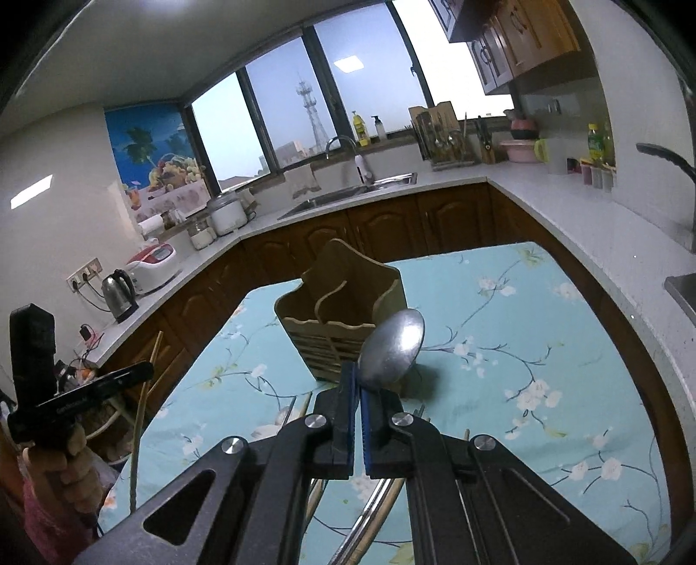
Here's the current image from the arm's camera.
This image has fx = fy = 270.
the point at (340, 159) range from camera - 5.4 ft.
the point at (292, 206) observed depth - 6.0 ft.
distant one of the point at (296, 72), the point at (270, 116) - The point at (270, 116).
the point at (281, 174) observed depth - 6.1 ft.
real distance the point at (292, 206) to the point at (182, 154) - 4.0 ft.
